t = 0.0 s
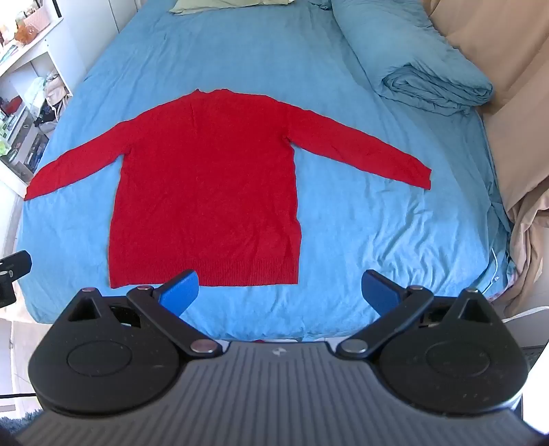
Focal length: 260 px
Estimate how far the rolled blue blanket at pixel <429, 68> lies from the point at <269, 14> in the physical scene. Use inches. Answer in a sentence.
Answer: The distance from the point at <269, 14> to the rolled blue blanket at pixel <429, 68> is 33.4 inches.
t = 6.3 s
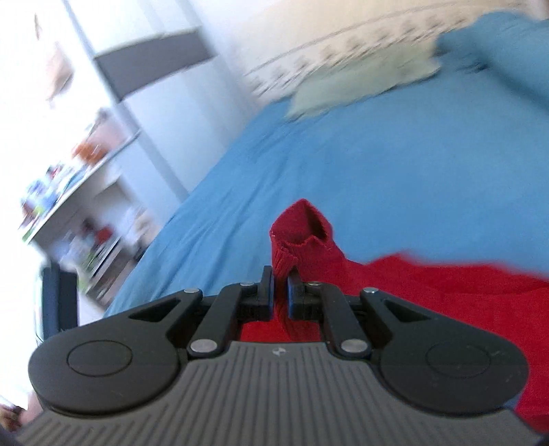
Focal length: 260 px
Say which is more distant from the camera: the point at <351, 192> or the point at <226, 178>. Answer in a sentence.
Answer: Of the point at <351, 192> and the point at <226, 178>, the more distant from the viewpoint is the point at <226, 178>.
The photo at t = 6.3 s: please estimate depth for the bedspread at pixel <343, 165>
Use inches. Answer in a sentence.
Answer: The estimated depth of the bedspread at pixel <343, 165> from the camera is 21.0 inches.
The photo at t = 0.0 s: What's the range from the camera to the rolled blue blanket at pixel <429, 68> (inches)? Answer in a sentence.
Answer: Looking through the camera, the rolled blue blanket at pixel <429, 68> is about 25.1 inches away.
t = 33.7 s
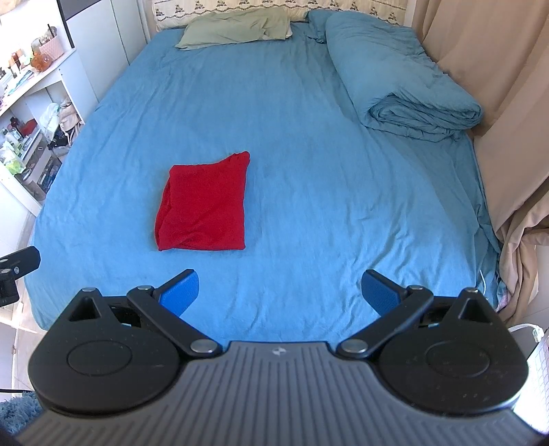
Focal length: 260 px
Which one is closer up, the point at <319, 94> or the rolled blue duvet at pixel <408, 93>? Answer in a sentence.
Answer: The nearer to the camera, of the point at <319, 94> and the rolled blue duvet at pixel <408, 93>, is the rolled blue duvet at pixel <408, 93>.
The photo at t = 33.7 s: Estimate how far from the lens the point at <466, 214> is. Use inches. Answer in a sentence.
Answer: The image puts the point at <466, 214> at a depth of 26.3 inches.
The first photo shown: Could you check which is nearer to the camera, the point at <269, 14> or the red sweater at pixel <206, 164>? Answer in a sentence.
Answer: Looking at the point at <269, 14> and the red sweater at pixel <206, 164>, the camera sits closer to the red sweater at pixel <206, 164>.
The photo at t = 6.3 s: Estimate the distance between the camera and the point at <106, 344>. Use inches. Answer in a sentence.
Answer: The distance from the camera to the point at <106, 344> is 2.0 inches.
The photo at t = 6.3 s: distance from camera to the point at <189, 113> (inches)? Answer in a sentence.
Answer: The depth of the point at <189, 113> is 46.0 inches.
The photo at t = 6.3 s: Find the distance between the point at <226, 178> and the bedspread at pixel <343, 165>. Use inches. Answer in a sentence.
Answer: A string stretched from the point at <226, 178> to the bedspread at pixel <343, 165> would measure 14.8 inches.
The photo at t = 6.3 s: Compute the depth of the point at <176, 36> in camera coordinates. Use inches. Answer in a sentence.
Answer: The image puts the point at <176, 36> at a depth of 44.9 inches.
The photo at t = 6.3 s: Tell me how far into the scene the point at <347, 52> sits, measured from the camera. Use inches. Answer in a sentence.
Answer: The estimated depth of the point at <347, 52> from the camera is 40.7 inches.
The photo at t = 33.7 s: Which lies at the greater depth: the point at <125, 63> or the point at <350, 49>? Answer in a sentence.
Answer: Of the point at <125, 63> and the point at <350, 49>, the more remote from the camera is the point at <125, 63>.
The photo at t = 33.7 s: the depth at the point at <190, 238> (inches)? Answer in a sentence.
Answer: Looking through the camera, the point at <190, 238> is about 23.3 inches away.
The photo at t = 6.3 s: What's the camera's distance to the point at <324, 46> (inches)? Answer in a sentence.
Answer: The point at <324, 46> is at a depth of 41.5 inches.
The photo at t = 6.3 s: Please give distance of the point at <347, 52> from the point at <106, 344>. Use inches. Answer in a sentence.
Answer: The distance of the point at <347, 52> from the point at <106, 344> is about 53.1 inches.
